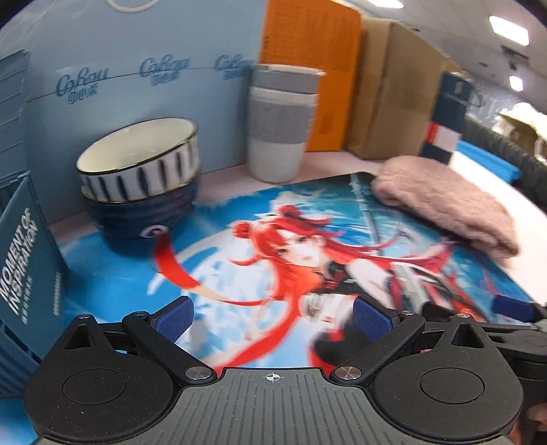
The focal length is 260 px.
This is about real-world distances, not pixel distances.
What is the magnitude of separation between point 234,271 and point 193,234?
5.7 cm

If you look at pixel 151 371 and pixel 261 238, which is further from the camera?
pixel 261 238

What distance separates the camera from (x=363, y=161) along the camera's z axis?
431 millimetres

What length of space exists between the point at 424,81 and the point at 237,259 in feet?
1.578

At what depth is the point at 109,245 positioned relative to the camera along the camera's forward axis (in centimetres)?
19.1

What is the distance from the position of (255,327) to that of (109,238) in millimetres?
154

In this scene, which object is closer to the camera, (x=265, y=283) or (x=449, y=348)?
(x=449, y=348)

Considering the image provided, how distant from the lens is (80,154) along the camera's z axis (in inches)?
7.35

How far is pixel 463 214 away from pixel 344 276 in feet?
0.619

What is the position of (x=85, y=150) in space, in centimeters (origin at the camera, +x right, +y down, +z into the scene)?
(-16.9, -7.7, 17.3)

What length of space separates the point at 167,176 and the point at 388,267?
198mm

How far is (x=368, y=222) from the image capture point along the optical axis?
0.884 ft

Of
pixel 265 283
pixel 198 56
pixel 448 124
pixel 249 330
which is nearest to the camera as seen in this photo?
pixel 249 330

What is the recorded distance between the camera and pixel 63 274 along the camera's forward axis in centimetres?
14.7

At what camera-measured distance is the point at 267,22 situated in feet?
0.843

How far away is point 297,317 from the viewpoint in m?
0.166

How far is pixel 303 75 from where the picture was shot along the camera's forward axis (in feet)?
0.755

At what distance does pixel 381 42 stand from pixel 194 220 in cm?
40.2

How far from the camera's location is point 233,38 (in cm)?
22.0

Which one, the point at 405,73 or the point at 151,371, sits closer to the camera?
the point at 151,371

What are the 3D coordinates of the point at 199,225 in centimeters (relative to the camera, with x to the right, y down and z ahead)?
(-6.9, -1.0, 22.9)

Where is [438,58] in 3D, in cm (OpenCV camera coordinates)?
(32.9, -35.8, 33.9)

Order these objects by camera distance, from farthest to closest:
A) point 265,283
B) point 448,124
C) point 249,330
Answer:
point 448,124, point 265,283, point 249,330
